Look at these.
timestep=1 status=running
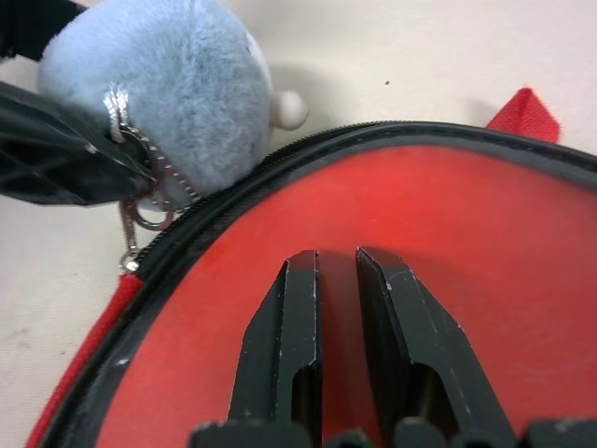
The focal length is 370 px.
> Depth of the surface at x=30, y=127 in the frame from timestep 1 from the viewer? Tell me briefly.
Looks like 9.1 cm.
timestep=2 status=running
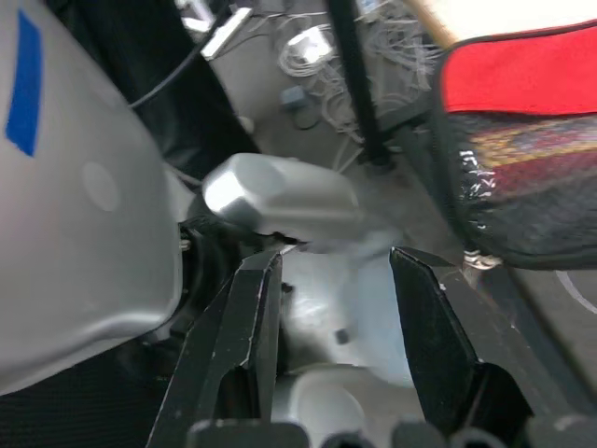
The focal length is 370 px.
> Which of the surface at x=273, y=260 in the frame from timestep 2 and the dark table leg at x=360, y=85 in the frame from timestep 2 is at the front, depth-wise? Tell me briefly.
The surface at x=273, y=260 in the frame from timestep 2 is closer to the camera.
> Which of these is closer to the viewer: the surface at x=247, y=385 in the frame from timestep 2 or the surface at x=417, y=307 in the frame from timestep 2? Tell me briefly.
The surface at x=247, y=385 in the frame from timestep 2 is the nearer one.
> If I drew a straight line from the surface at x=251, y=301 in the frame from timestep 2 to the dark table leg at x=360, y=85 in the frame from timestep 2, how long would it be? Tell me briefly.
About 99.7 cm.
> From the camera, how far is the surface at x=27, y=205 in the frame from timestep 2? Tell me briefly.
Approximately 12.2 cm.
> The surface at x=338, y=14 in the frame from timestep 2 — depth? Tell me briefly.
The depth is 78.4 cm.
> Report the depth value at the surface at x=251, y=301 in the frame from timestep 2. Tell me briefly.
Looks like 7.2 cm.
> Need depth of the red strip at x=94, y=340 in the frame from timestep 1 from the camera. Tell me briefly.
Somewhere near 10.3 cm.
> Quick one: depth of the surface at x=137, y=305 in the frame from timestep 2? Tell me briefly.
Roughly 15.7 cm from the viewpoint.
